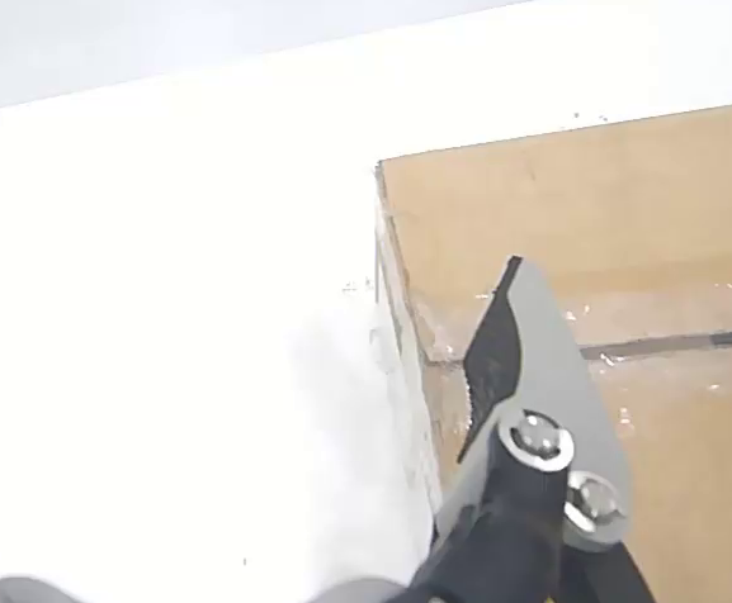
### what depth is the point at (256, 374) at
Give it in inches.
About 17.7 inches.

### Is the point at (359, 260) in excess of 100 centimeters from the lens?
Nope

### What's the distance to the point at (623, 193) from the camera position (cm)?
31.6 centimeters.

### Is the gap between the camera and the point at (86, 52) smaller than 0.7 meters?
Nope

